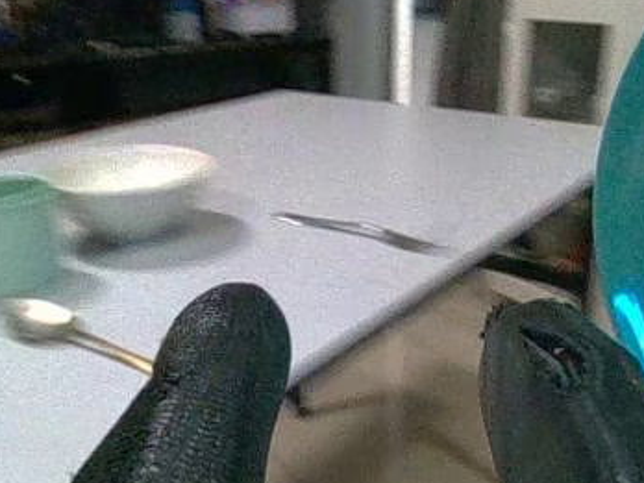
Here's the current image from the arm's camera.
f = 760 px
Prompt: Is the distance from the camera to pixel (504, 421) smaller than the distance from the camera to pixel (626, 222)? Yes or no?
Response: Yes

Prompt: From the camera, how far is pixel (582, 326)? A rough figure will do. Don't use digits.
Response: Eighty-three millimetres

Prompt: Which is the far one, pixel (485, 350) or pixel (97, 263)?
Response: Pixel (97, 263)

Prompt: Tell me the distance from the camera to pixel (10, 334). A rough figure will do. Don't use digits.
Response: Four hundred eighty millimetres

Prompt: Camera distance of pixel (528, 328)? A rough figure will do. Don't use digits.
Response: Eighty-six millimetres

